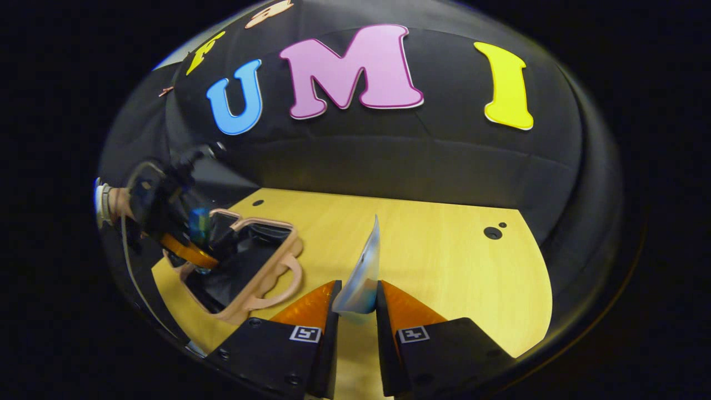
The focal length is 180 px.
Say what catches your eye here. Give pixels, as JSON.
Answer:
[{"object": "thin pale sachet", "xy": [366, 266]}]

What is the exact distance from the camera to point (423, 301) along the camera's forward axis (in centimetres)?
24.9

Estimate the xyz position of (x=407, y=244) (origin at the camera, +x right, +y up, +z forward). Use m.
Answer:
(0.114, -0.102, 0.383)

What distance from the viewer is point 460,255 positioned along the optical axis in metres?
0.322

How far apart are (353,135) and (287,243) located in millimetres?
347

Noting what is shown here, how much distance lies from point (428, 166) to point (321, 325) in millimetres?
463

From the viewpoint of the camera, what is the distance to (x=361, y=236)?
42.9cm

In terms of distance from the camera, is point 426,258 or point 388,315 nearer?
point 388,315

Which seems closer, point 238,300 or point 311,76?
point 238,300

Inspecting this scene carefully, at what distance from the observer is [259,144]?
22.14 inches

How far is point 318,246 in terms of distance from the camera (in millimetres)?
416

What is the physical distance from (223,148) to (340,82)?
2.183 feet

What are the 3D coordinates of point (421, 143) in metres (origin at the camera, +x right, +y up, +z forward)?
(0.160, 0.175, 0.403)

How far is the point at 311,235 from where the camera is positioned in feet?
1.506

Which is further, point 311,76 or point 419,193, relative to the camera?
point 419,193

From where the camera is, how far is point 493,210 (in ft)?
1.409

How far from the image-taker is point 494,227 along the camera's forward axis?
0.368 metres

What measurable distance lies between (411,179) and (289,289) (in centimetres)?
43.1
